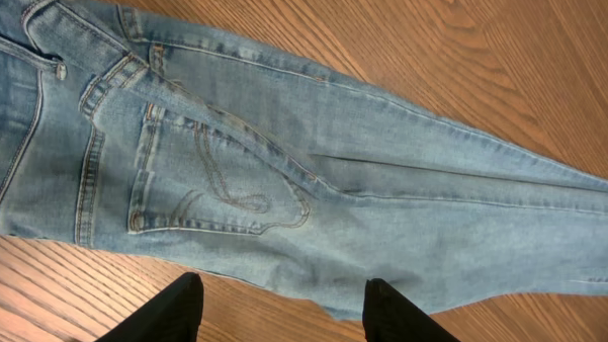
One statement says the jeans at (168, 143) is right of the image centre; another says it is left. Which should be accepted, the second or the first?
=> The second
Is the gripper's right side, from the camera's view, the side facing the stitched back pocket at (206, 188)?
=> No
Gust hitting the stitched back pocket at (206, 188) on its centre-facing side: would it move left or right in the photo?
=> Left
